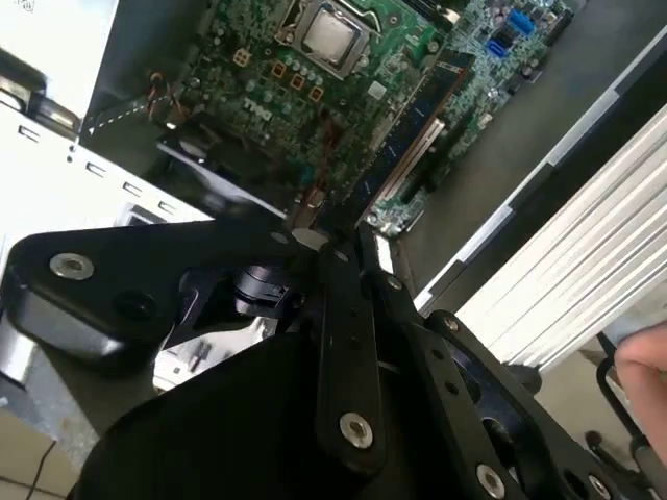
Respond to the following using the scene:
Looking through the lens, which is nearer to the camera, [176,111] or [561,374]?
[176,111]

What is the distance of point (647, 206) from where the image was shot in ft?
1.377

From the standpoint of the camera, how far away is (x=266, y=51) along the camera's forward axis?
1.131 ft

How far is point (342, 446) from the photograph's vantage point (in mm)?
59

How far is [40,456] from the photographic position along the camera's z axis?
219.8cm

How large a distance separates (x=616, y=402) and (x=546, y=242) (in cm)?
72.2

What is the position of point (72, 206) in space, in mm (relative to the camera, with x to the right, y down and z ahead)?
(-161, -26, 253)

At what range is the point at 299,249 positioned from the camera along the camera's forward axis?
120mm

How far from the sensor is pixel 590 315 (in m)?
0.494

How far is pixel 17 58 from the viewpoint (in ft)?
0.724

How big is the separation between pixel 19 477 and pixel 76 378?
3.084 metres

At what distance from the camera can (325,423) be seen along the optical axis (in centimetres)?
6.1

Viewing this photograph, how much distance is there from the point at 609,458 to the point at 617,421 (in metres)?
0.204

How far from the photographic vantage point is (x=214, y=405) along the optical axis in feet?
0.212

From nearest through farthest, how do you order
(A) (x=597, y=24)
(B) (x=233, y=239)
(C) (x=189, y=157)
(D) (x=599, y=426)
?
(B) (x=233, y=239) < (C) (x=189, y=157) < (A) (x=597, y=24) < (D) (x=599, y=426)

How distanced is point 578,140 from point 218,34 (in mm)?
280

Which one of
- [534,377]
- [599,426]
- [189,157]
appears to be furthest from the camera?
[599,426]

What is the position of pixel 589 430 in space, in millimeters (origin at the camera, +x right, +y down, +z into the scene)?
(1129, 798, 1791)

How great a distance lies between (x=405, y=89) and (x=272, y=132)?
125 millimetres

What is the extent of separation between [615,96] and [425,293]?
0.153m

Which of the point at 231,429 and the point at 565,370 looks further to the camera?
the point at 565,370

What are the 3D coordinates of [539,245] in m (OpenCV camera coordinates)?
(0.224, -0.004, 0.443)

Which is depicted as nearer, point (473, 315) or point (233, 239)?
point (233, 239)
